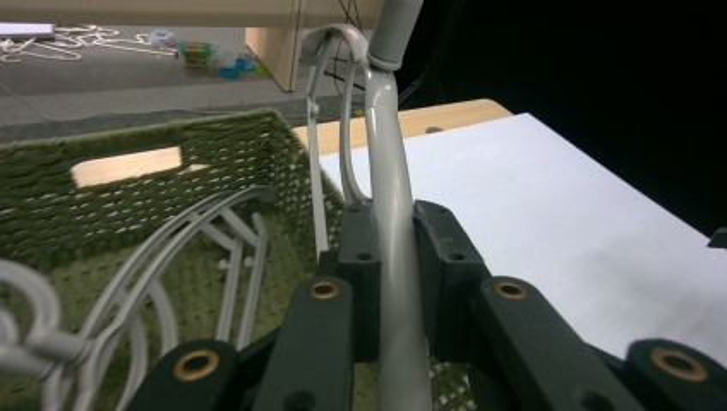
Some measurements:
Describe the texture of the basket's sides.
The basket's sides have a woven texture with small gaps.
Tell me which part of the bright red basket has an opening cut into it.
The basket is green rather than bright red, and the opening is in its side, near the top.
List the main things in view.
Gripper, grey hangers, woven basket, white sheet, bottle, white cords
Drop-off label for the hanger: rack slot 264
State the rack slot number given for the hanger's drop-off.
The hanger's drop-off is rack slot 264.
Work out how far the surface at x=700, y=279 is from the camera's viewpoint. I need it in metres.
Roughly 0.52 m
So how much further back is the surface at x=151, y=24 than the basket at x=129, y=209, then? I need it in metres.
Roughly 0.97 m
